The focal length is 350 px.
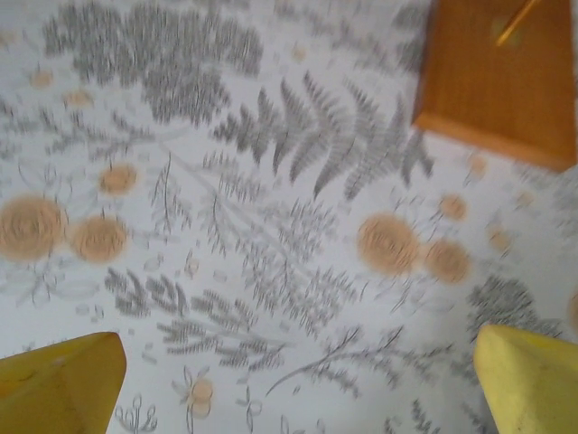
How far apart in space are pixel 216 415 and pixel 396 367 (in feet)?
0.34

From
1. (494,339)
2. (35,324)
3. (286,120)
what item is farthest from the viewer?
(286,120)

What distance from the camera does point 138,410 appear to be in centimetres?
17.9

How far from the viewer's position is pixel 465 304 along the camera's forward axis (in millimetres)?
221

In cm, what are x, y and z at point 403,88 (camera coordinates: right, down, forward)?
(8.7, -10.1, 27.3)

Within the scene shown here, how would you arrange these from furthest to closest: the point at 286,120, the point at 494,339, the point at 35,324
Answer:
the point at 286,120, the point at 35,324, the point at 494,339

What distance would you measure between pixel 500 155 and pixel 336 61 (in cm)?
14.5

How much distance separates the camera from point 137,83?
0.24 meters

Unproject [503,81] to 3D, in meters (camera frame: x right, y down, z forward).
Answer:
(0.162, -0.104, 0.266)

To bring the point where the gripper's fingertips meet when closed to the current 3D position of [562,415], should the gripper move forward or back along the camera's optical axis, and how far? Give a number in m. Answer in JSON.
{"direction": "back", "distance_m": 0.029}

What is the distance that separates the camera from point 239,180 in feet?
0.75

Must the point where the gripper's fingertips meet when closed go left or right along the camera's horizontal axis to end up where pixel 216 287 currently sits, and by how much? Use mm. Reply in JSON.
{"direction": "left", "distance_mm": 46}

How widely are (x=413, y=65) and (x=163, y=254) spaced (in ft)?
0.78

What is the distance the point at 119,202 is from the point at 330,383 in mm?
164

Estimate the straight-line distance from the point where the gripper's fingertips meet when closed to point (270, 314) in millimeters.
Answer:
113

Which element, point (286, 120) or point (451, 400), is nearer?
point (451, 400)

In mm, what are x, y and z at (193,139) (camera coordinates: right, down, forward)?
(-66, -52, 234)

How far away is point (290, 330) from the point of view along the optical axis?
0.662 feet

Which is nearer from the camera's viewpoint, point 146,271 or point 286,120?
point 146,271

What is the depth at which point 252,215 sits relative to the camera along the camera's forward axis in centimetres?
22.2

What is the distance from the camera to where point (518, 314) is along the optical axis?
8.78 inches

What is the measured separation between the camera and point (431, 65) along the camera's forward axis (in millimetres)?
261

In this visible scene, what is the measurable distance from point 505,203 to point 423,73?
0.377ft

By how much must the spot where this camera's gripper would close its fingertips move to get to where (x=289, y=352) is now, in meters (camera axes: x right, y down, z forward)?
(-0.003, 0.041, 0.104)

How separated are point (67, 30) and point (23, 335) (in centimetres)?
20.9

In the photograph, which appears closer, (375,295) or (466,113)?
(375,295)

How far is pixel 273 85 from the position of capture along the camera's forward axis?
0.26 meters
